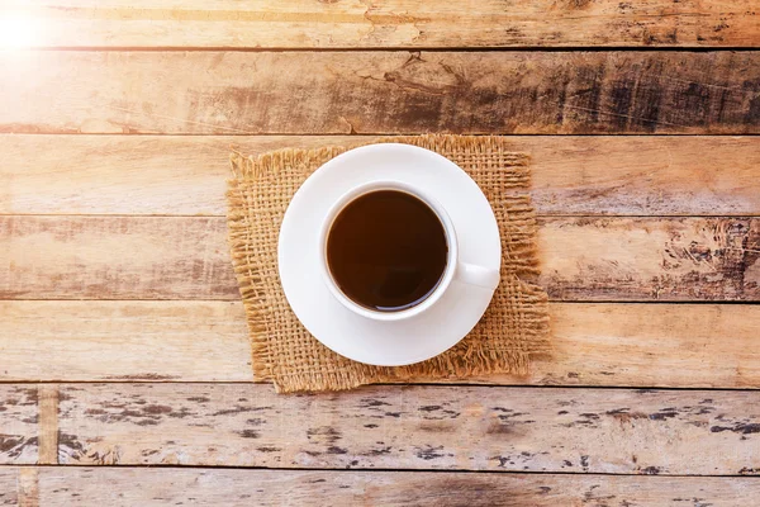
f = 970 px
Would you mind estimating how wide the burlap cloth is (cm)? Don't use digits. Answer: Twenty-two centimetres
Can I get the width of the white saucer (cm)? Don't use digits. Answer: Fifteen centimetres
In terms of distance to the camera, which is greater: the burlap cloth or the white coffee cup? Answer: The burlap cloth
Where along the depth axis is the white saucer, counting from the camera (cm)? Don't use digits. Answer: Sixty-six centimetres
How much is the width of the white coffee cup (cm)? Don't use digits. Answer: Eight centimetres
